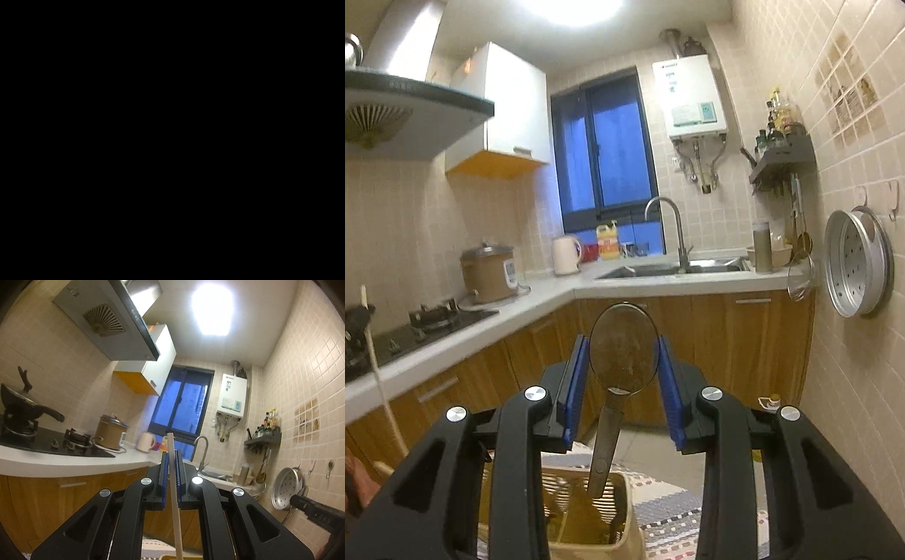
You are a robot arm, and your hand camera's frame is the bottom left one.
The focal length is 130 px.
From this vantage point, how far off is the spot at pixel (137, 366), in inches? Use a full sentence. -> The z-distance from the camera to the spot at pixel (137, 366) is 43.2 inches.
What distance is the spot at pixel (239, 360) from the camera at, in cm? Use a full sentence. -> The camera sees the spot at pixel (239, 360) at a depth of 155.8 centimetres.
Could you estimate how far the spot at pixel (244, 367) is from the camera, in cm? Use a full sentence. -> Looking through the camera, the spot at pixel (244, 367) is about 165.2 centimetres away.
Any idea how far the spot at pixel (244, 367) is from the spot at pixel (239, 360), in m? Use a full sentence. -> The distance of the spot at pixel (244, 367) from the spot at pixel (239, 360) is about 0.178 metres.
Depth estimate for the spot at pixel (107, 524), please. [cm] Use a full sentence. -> The range from the camera to the spot at pixel (107, 524) is 4.7 centimetres.
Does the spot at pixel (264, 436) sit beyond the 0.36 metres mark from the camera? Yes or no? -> Yes
